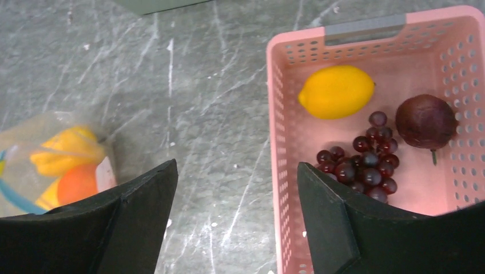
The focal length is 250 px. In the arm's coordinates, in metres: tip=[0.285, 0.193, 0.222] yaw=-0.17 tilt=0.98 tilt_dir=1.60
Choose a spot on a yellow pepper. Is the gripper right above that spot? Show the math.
Yellow pepper: at (75, 148)
Spot straight below the gripper: (275, 161)
Gap right in the picture ≈ -0.301 m
Gap up in the picture ≈ 0.016 m
Picture right, in the arm's axes = (cos(yaw), sin(yaw)) = (cos(-0.17), sin(-0.17)) = (0.986, -0.169)
Picture up, in the arm's axes = (-sin(yaw), cos(yaw)) = (0.169, 0.986)
Move = gap right * picture right + gap up * picture up = -0.301 * (0.986, -0.169) + 0.016 * (0.169, 0.986) = (-0.294, 0.067) m
New position = tip + move = (0.285, 0.193) + (-0.294, 0.067) = (-0.009, 0.260) m
Length of the move = sqrt((-0.294)^2 + 0.067^2) = 0.302 m
Lined up (within 0.02 m)? 0.302 >= 0.02, so no
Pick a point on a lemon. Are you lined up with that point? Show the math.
Lemon: at (337, 91)
Spot straight below the gripper: (275, 161)
Gap right in the picture ≈ 0.068 m
Gap up in the picture ≈ 0.080 m
Picture right, in the arm's axes = (cos(yaw), sin(yaw)) = (cos(-0.17), sin(-0.17)) = (0.986, -0.169)
Picture up, in the arm's axes = (-sin(yaw), cos(yaw)) = (0.169, 0.986)
Move = gap right * picture right + gap up * picture up = 0.068 * (0.986, -0.169) + 0.080 * (0.169, 0.986) = (0.081, 0.067) m
New position = tip + move = (0.285, 0.193) + (0.081, 0.067) = (0.366, 0.260) m
Length of the move = sqrt(0.081^2 + 0.067^2) = 0.105 m
Lined up (within 0.02 m)? 0.105 >= 0.02, so no
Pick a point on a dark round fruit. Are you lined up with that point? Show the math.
Dark round fruit: at (378, 118)
Spot straight below the gripper: (275, 161)
Gap right in the picture ≈ 0.116 m
Gap up in the picture ≈ 0.051 m
Picture right, in the arm's axes = (cos(yaw), sin(yaw)) = (cos(-0.17), sin(-0.17)) = (0.986, -0.169)
Picture up, in the arm's axes = (-sin(yaw), cos(yaw)) = (0.169, 0.986)
Move = gap right * picture right + gap up * picture up = 0.116 * (0.986, -0.169) + 0.051 * (0.169, 0.986) = (0.123, 0.031) m
New position = tip + move = (0.285, 0.193) + (0.123, 0.031) = (0.408, 0.224) m
Length of the move = sqrt(0.123^2 + 0.031^2) = 0.127 m
Lined up (within 0.02 m)? 0.127 >= 0.02, so no
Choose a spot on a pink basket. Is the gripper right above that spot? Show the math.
Pink basket: at (426, 61)
Spot straight below the gripper: (275, 161)
Gap right in the picture ≈ 0.182 m
Gap up in the picture ≈ 0.127 m
Picture right, in the arm's axes = (cos(yaw), sin(yaw)) = (cos(-0.17), sin(-0.17)) = (0.986, -0.169)
Picture up, in the arm's axes = (-sin(yaw), cos(yaw)) = (0.169, 0.986)
Move = gap right * picture right + gap up * picture up = 0.182 * (0.986, -0.169) + 0.127 * (0.169, 0.986) = (0.201, 0.094) m
New position = tip + move = (0.285, 0.193) + (0.201, 0.094) = (0.486, 0.287) m
Length of the move = sqrt(0.201^2 + 0.094^2) = 0.222 m
Lined up (within 0.02 m)? 0.222 >= 0.02, so no
